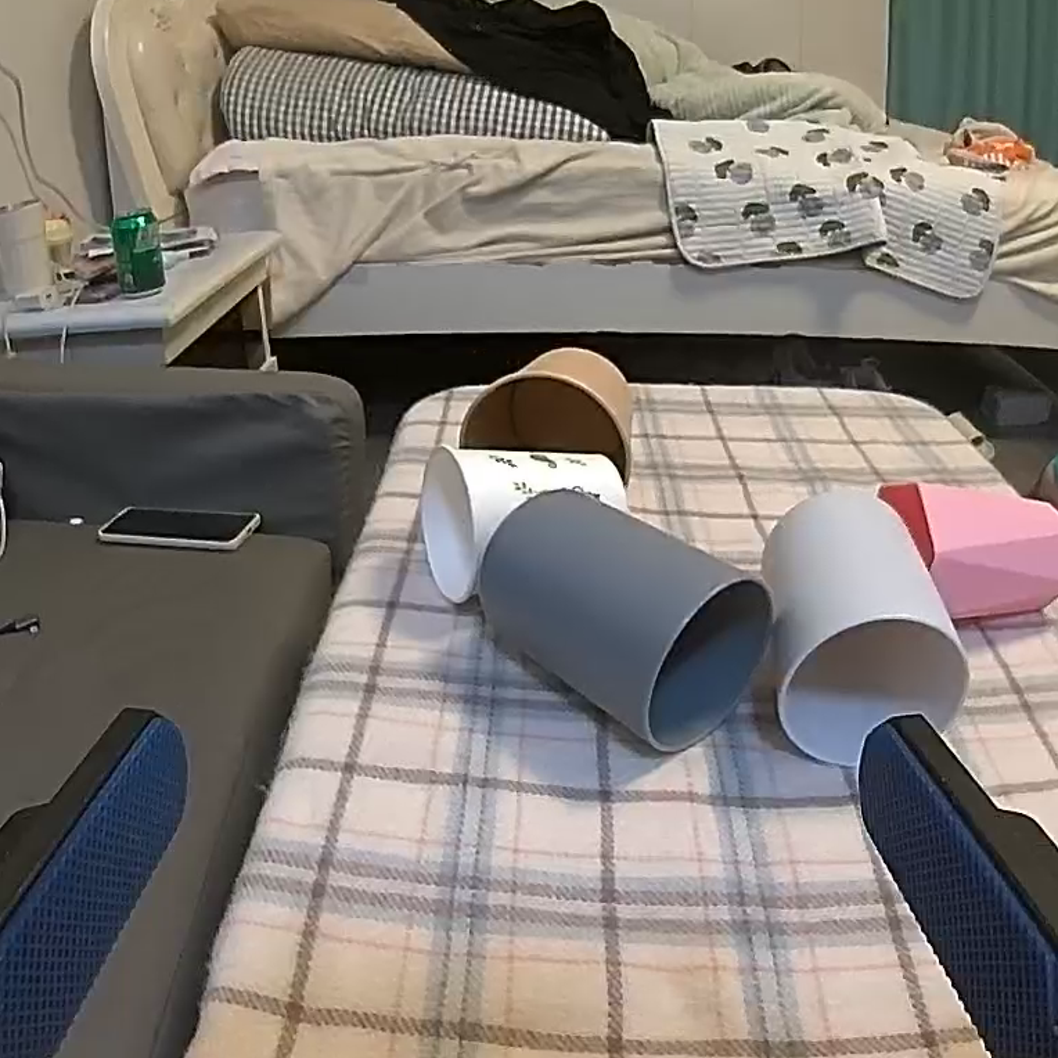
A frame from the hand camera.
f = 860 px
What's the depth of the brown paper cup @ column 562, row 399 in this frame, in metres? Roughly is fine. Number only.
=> 0.43
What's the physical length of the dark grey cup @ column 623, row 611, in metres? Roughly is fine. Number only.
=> 0.11
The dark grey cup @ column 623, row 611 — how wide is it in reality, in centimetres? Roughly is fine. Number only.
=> 7
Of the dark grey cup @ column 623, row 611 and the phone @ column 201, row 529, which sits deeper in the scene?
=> phone
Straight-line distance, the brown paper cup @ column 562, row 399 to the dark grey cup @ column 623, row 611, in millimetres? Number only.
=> 169
